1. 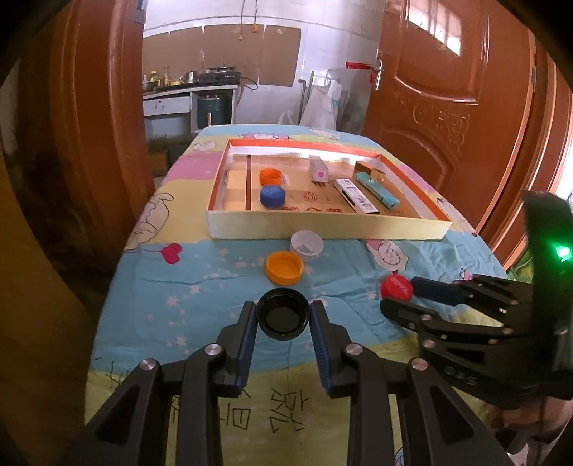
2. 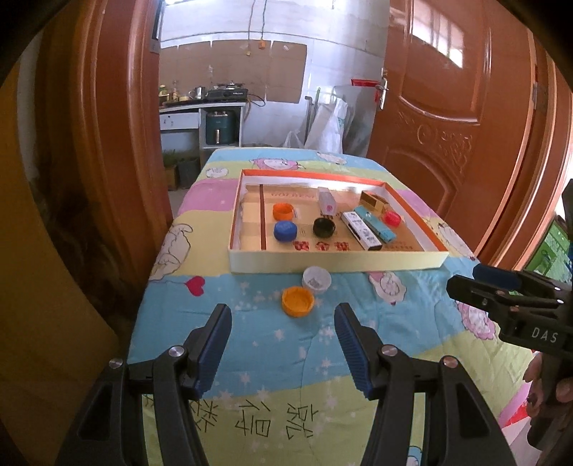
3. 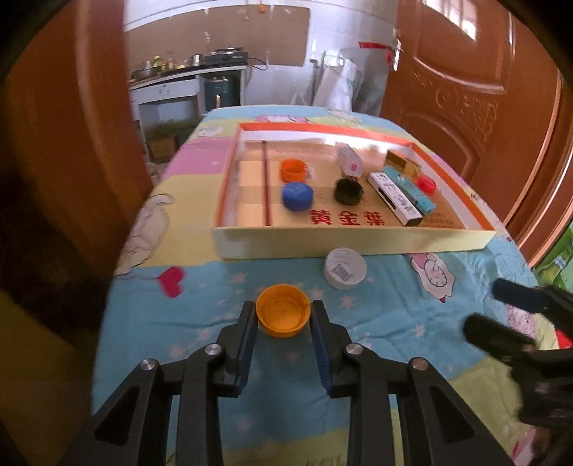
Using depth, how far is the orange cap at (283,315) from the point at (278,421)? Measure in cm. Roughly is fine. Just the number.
6
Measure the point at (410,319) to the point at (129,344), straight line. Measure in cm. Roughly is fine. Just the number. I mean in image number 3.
19
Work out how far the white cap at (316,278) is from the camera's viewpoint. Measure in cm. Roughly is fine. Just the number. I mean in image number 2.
23
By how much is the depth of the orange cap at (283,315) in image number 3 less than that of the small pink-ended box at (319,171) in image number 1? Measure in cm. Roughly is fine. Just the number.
16
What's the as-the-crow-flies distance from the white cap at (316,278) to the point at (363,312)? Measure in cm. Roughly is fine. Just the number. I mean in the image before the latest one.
6
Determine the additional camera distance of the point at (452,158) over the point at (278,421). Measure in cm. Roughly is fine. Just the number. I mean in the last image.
45
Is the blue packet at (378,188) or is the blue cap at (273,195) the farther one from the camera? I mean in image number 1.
blue packet
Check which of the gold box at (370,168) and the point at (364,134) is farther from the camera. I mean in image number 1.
point at (364,134)
